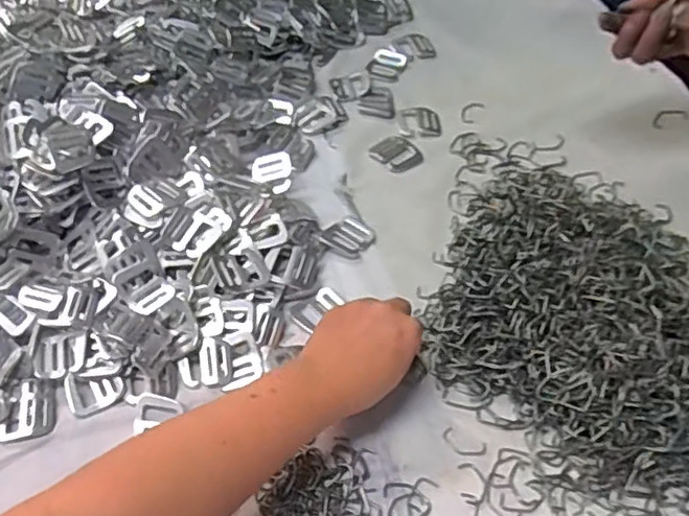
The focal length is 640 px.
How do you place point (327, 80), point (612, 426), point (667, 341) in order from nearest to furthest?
point (612, 426), point (667, 341), point (327, 80)

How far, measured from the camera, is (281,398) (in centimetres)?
40.1

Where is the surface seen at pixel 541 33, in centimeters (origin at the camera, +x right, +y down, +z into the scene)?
(21.9, -25.7, 87.4)

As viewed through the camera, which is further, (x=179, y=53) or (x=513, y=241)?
(x=179, y=53)

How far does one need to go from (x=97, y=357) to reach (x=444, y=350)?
0.284 metres

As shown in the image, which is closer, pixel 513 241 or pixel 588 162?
pixel 513 241

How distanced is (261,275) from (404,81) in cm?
34.1

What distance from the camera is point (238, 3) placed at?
80.1cm

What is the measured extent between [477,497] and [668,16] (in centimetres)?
43.3

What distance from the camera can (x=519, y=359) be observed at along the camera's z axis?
0.527 metres

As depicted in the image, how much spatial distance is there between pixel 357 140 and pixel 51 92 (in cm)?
31.5

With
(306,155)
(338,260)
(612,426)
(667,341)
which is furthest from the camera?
(306,155)

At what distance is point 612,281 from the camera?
57.6cm

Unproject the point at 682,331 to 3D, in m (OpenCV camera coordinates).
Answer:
(0.256, 0.063, 0.562)

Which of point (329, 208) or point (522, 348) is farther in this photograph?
point (329, 208)

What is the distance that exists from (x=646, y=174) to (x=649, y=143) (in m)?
0.048

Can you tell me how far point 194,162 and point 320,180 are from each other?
0.132 m

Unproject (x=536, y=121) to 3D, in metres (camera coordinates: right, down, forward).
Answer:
(0.193, -0.137, 0.763)

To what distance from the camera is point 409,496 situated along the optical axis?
0.465 meters

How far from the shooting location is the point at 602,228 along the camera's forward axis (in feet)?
2.056

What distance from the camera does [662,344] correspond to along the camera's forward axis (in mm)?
543

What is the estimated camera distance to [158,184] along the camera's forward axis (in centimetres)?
57.0

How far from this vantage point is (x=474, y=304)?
0.553 metres
